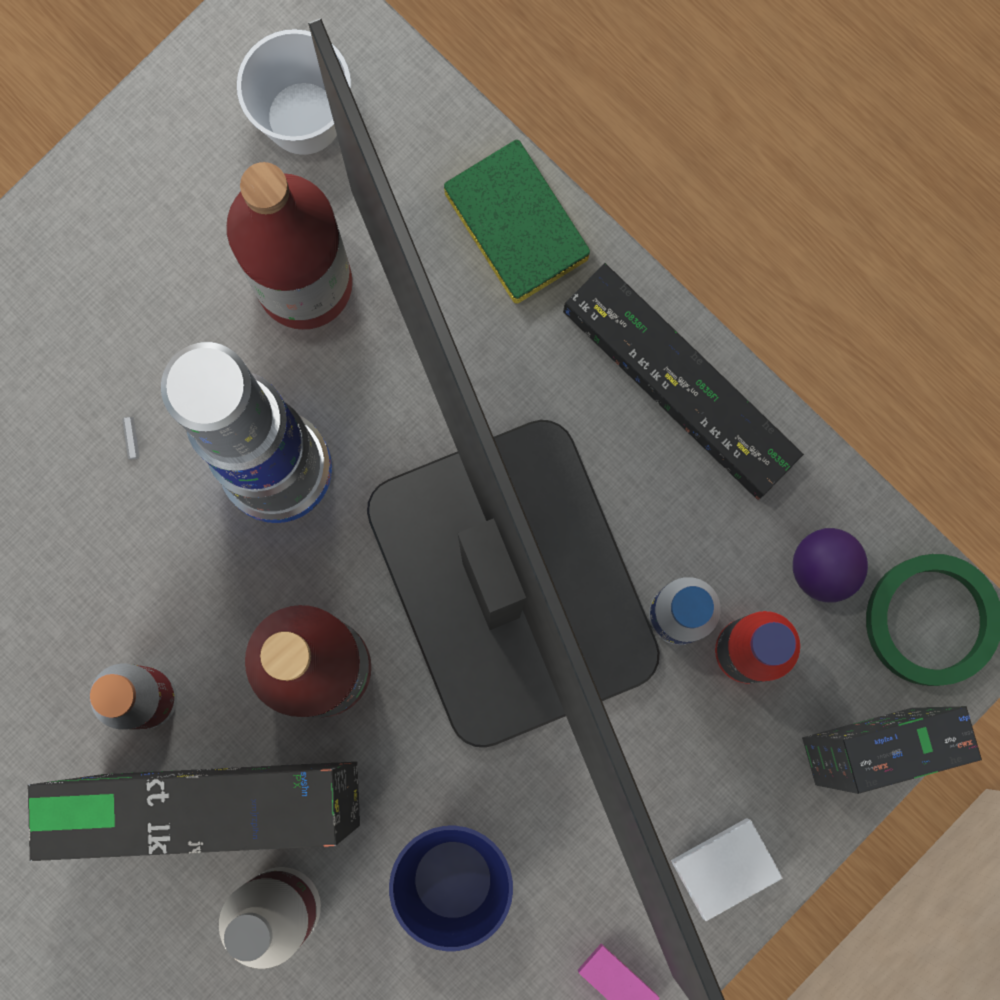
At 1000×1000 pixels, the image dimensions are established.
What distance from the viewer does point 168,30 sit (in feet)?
8.614

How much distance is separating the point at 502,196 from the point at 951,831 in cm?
119.7

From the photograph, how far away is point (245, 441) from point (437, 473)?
0.329m

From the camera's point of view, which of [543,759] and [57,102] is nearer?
[543,759]

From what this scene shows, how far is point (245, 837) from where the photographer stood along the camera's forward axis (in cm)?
135.3

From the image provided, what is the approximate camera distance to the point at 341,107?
1198mm

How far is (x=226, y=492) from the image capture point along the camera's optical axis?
5.266ft

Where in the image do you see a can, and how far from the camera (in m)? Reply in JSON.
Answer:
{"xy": [216, 399], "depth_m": 1.239}

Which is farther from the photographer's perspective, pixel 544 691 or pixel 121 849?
pixel 544 691

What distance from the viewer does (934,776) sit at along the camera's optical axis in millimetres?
2536

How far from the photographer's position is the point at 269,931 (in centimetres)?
137.8

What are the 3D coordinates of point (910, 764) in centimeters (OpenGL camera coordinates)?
(27.8, -17.9, -143.1)

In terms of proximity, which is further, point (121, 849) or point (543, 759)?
point (543, 759)

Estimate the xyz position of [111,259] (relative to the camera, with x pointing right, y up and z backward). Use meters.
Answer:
(-0.304, 0.188, -1.656)

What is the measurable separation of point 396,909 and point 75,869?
26.3cm

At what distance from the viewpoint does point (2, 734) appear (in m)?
1.617

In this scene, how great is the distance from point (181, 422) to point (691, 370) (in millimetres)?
500

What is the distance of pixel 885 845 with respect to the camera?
252.7 centimetres
